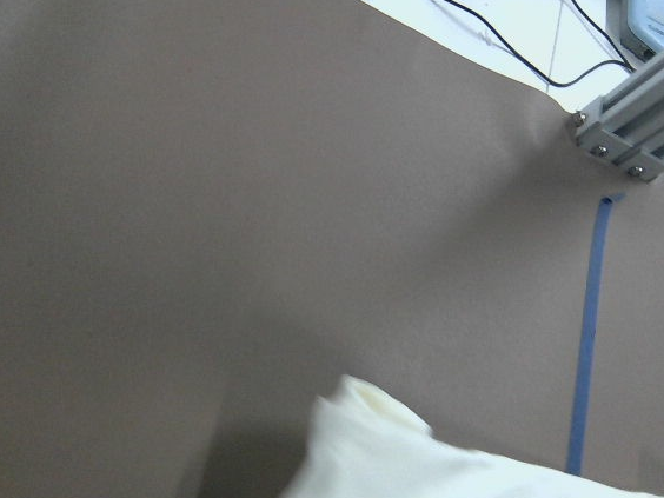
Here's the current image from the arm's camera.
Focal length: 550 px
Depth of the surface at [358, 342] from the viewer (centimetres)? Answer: 30.0
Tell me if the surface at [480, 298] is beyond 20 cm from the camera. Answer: Yes.
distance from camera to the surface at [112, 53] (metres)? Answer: 0.297
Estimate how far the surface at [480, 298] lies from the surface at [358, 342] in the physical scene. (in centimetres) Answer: 9.0
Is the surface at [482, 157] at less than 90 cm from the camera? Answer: Yes.
